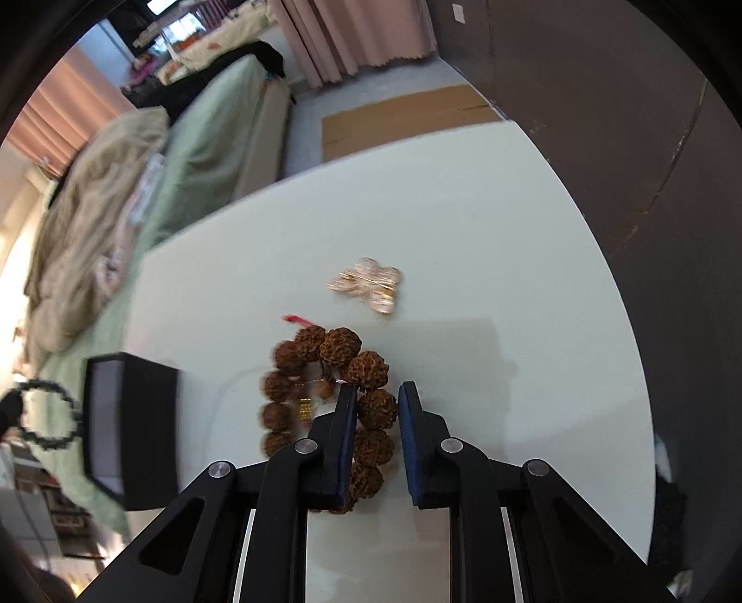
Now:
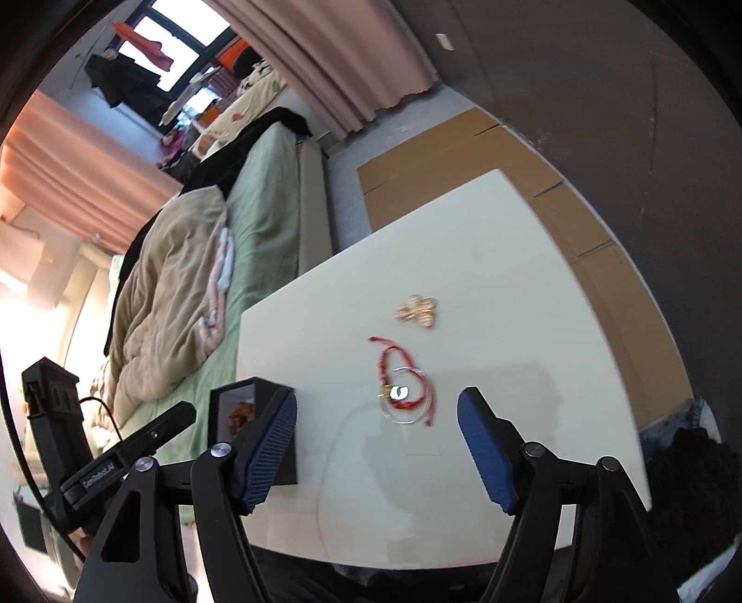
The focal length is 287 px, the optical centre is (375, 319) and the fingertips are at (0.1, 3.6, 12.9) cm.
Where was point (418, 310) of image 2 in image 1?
[372, 284]
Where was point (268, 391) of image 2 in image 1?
[138, 371]
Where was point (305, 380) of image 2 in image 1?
[194, 358]
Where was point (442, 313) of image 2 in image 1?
[408, 296]
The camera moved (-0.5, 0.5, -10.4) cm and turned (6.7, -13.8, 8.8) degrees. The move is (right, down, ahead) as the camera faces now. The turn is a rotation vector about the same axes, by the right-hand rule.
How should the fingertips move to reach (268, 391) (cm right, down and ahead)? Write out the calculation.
Match in image 1: (138, 371)
Lens distortion: too large to triangulate
Depth ≈ 28.3 cm
Right of the camera ≈ -11.4 cm
Down from the camera ≈ 7.7 cm
Offset = (right, down, depth) - fingertips = (-11.4, 7.7, 28.3) - (0.1, 3.6, 12.9) = (-11.5, 4.1, 15.4) cm
Between the fingers? no
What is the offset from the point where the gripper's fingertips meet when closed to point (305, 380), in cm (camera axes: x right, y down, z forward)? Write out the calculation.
Match in image 1: (194, 358)
Lens distortion: too large to triangulate
Depth ≈ 31.6 cm
Right of the camera ≈ -8.0 cm
Down from the camera ≈ 7.0 cm
Offset = (right, down, depth) - fingertips = (-8.0, 7.0, 31.6) - (0.1, 3.6, 12.9) = (-8.1, 3.4, 18.7) cm
Between the fingers? no
